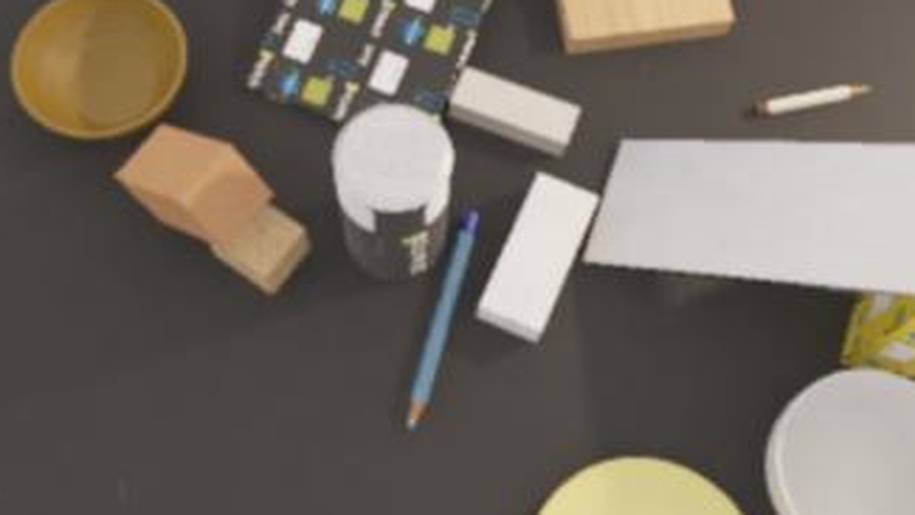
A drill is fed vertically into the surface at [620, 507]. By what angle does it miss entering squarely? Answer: Approximately 0°.
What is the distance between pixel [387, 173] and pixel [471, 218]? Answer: Approximately 0.13 m.
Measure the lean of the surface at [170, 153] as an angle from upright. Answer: Approximately 54°.
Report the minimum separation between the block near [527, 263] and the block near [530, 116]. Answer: Approximately 0.03 m.
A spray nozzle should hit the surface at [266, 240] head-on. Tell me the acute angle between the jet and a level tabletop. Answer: Approximately 90°.
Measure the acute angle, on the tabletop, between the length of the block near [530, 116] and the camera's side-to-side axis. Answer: Approximately 22°.
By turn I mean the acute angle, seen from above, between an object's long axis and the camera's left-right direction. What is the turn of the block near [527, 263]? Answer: Approximately 66°.
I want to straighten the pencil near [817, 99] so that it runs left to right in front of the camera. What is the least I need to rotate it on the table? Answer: Approximately 13°.
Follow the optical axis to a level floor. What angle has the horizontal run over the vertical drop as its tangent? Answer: Approximately 20°.
